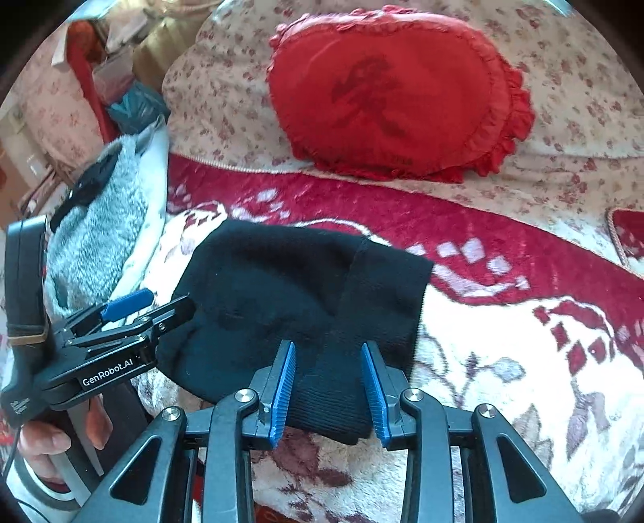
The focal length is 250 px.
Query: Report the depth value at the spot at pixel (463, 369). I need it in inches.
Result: The spot at pixel (463, 369) sits about 6.1 in away.
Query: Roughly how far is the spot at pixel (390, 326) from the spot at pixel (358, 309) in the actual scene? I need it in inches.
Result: That's roughly 0.9 in.
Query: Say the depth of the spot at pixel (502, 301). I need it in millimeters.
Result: Somewhere near 169 mm.
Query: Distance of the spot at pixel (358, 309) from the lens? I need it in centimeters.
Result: Looks like 15.6 cm.
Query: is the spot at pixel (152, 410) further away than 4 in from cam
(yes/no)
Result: yes
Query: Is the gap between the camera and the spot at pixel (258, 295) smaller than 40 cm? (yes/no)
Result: yes
